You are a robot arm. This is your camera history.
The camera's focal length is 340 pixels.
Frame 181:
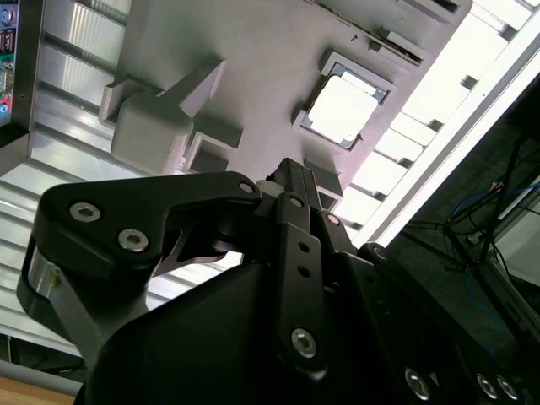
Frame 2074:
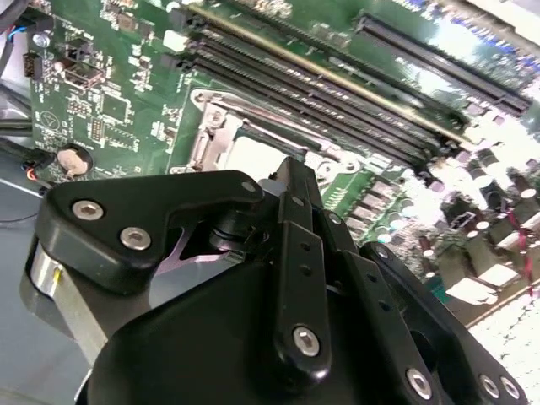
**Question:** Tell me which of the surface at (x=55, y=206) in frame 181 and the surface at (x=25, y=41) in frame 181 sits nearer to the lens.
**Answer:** the surface at (x=55, y=206) in frame 181

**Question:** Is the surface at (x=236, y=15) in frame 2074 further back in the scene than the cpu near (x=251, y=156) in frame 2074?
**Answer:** no

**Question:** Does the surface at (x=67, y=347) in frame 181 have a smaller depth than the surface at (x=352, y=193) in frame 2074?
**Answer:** no

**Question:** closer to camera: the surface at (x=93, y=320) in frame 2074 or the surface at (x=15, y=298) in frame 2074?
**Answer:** the surface at (x=93, y=320) in frame 2074

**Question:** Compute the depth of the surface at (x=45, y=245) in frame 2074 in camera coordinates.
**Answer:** 72 mm

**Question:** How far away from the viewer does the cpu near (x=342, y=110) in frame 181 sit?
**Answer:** 257 mm

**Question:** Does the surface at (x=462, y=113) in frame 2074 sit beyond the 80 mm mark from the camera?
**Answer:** yes

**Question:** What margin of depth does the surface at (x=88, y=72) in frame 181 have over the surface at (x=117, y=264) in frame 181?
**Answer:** 200 mm

